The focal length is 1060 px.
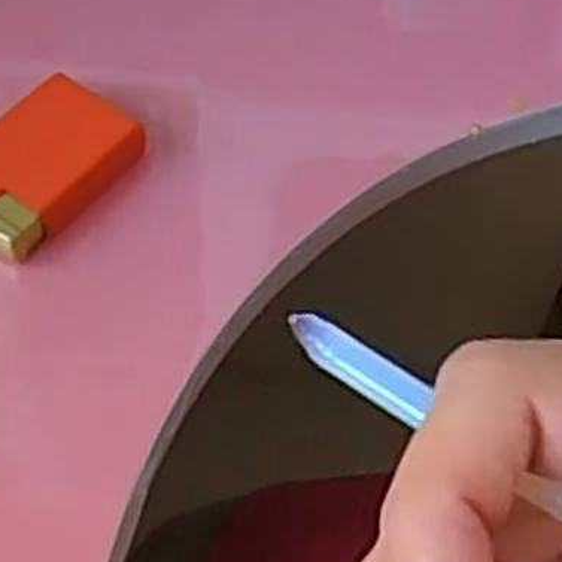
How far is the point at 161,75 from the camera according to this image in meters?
0.755

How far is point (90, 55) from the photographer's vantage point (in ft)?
2.452

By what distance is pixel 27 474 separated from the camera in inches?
49.18

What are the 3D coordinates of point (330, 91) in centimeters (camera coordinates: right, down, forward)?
(3.7, -14.1, 78.2)

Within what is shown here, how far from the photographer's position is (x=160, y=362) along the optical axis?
4.051 ft

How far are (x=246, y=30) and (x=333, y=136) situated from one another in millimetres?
120

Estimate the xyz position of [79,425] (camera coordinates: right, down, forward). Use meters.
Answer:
(-0.233, 0.165, 1.241)

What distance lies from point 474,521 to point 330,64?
25.08 inches

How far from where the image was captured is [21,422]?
3.987 feet

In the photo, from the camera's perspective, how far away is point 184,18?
0.719 meters

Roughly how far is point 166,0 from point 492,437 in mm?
599

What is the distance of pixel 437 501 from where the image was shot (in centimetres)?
15.4

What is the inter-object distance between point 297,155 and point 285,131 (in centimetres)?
2.3

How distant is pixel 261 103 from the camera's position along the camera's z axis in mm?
783

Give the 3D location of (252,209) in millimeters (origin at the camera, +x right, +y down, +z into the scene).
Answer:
(-23, -58, 851)

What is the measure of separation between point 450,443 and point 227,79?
2.078ft

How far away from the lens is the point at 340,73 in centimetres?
76.9

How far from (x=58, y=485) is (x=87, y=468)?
37 mm
